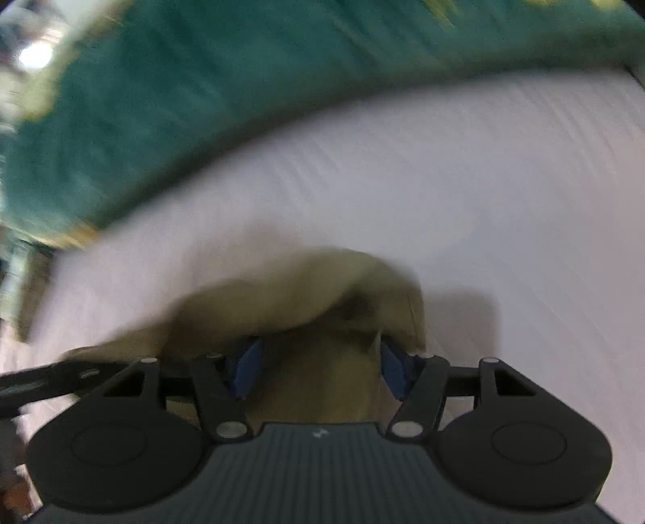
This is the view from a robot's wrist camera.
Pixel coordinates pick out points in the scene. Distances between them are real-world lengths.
Report the point-to-point distance between the point at <437, 148> and the point at <143, 303>.
Looks like 0.328 m.
Quick check: how far is the point at <228, 34> from the point at <312, 125>?
0.141 m
Quick one: depth of the point at <143, 303>?
0.271 m from the camera.
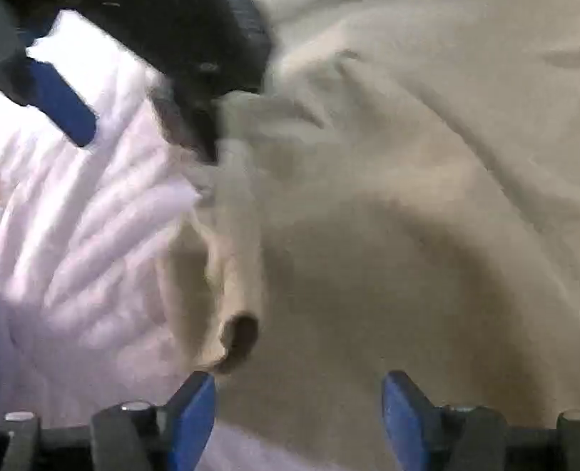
Report the point-to-point distance between the point at <186, 408> and the point at <80, 451>.
Looks like 0.025 m.
Quick check: how far is the point at <284, 130> from the point at <31, 446>?
0.201 m
Quick one: depth of the point at <176, 54>?
0.154 m from the camera.
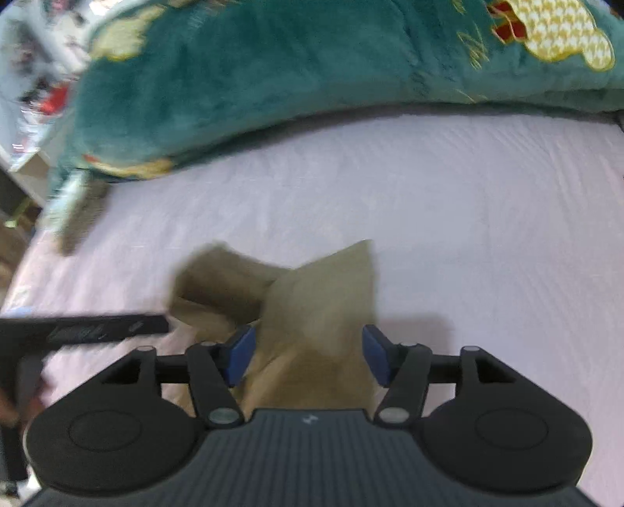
Report the point-to-point distance between the point at <396, 252> and the point at <288, 105>.
Looks like 0.271 m.
Quick check: how far is the point at <442, 91> from the point at <506, 86>?
0.108 m
Quick one: depth of the point at <148, 410>?
0.052 m from the camera.
